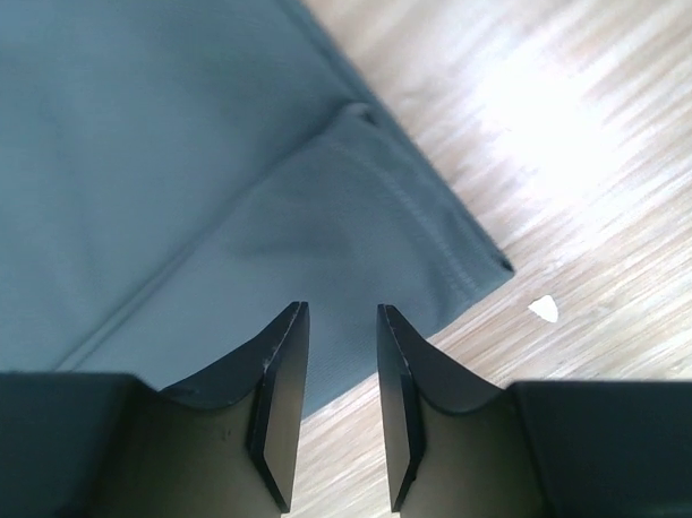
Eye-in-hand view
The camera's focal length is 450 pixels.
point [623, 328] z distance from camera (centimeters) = 19
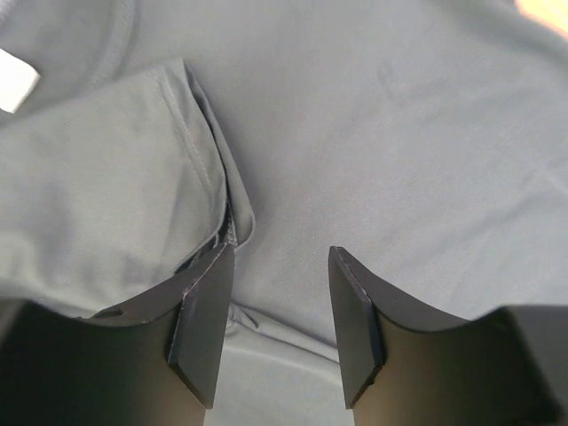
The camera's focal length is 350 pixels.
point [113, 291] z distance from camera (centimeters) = 20
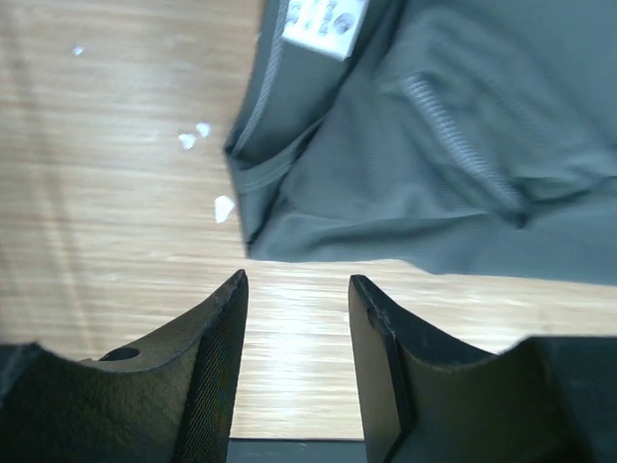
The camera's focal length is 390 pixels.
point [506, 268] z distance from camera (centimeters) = 26
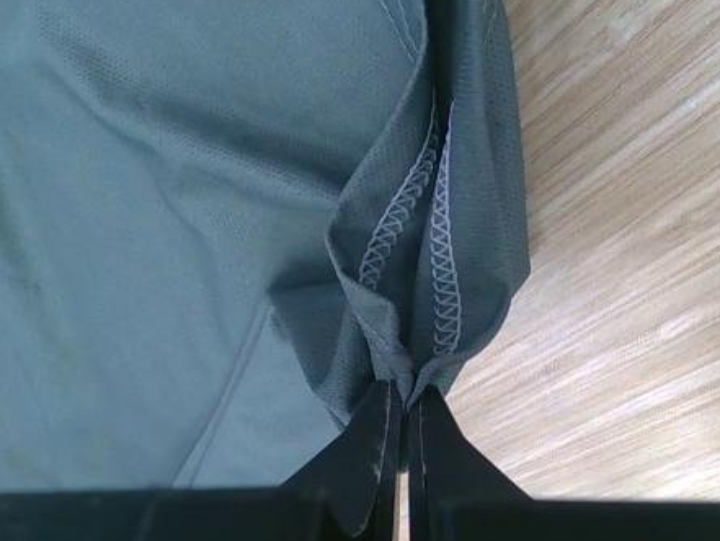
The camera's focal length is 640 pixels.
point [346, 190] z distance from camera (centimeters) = 16
